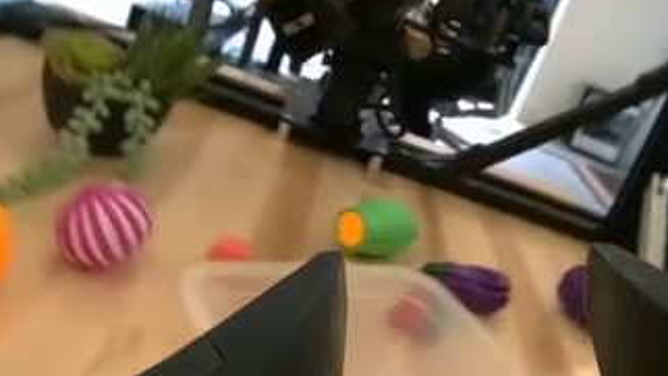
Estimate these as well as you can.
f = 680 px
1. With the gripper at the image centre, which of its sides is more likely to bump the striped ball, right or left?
left
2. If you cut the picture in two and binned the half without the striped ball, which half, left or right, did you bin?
right
